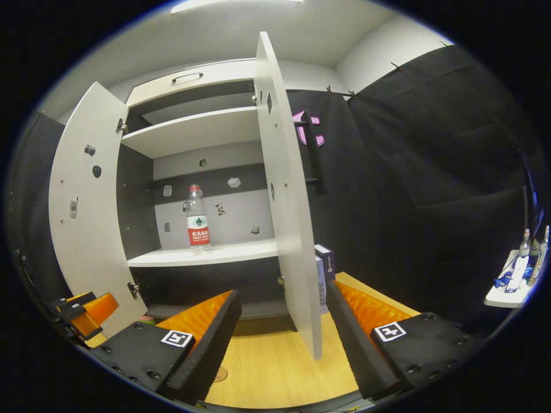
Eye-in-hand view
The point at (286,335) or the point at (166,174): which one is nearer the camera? point at (286,335)
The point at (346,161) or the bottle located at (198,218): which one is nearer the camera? bottle located at (198,218)
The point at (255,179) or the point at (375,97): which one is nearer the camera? point at (255,179)
